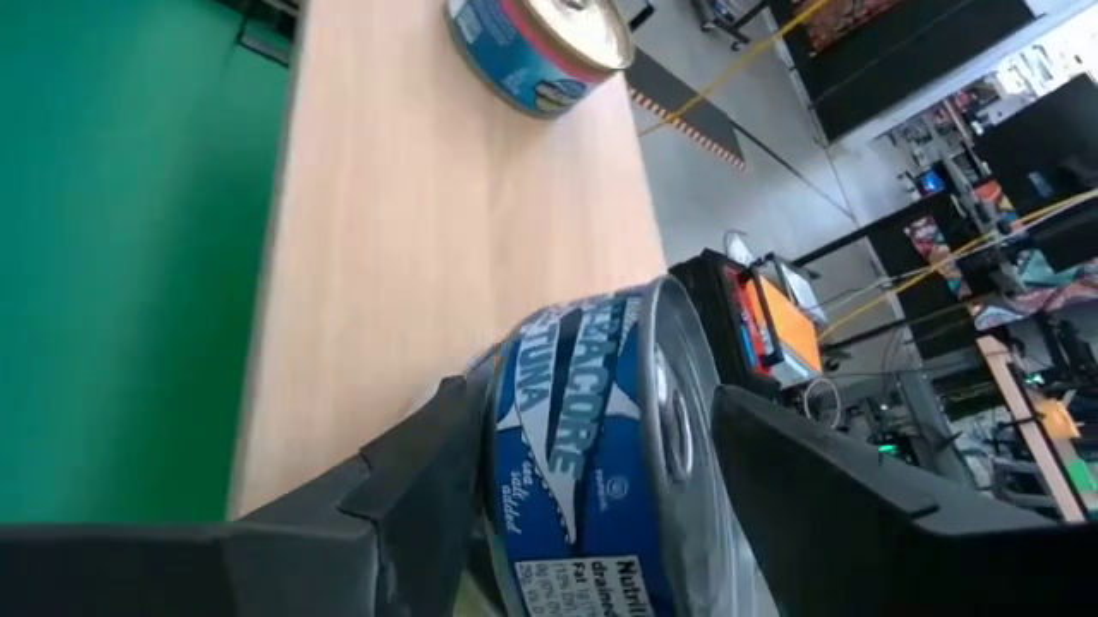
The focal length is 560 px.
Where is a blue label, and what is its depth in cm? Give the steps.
Pixel: (524, 74)
Edge pixels: (489, 80), (526, 39)
Apparent span = sqrt((526 - 489)^2 + (80 - 39)^2) = 55 px
Actual span: about 2.5 cm
Distance from the camera = focal length * actual span / apparent span = 560 * 2.5 / 55 = 25.5 cm
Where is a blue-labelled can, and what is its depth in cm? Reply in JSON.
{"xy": [546, 48], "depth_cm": 24.2}
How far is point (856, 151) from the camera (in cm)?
496.4
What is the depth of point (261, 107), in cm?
34.4
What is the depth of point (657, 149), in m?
2.74
